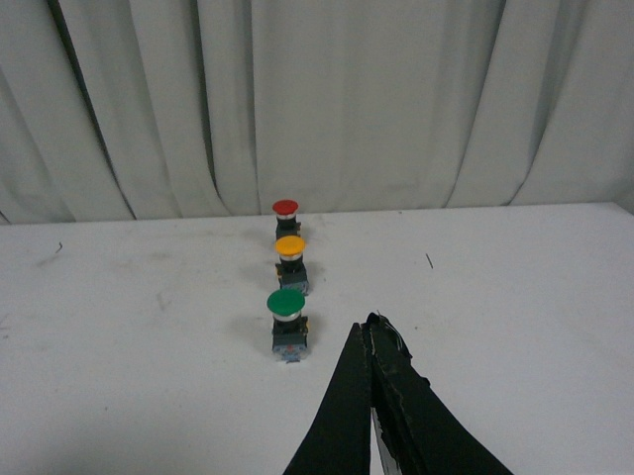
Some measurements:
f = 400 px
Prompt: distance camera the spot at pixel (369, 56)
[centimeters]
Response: 55

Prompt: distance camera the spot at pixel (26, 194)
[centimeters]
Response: 68

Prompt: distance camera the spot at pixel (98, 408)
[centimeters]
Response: 39

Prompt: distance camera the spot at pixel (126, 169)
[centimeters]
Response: 64

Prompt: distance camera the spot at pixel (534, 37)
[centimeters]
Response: 54

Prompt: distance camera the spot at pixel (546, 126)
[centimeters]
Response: 62

